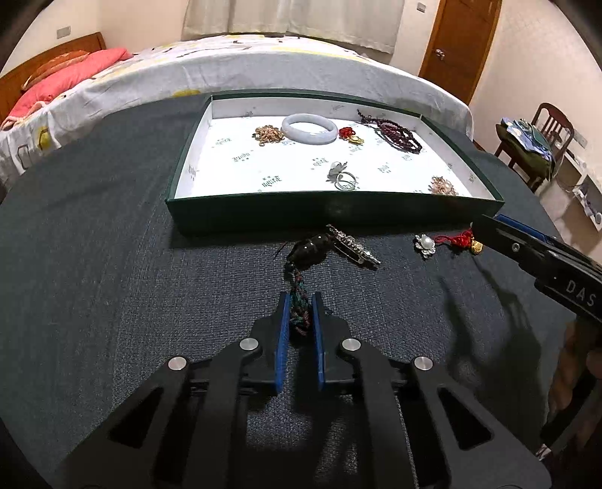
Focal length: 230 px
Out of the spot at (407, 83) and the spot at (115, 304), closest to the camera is the spot at (115, 304).
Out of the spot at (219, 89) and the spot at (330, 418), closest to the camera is the spot at (330, 418).
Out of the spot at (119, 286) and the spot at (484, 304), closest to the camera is the spot at (119, 286).
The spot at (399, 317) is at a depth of 5.3 in.
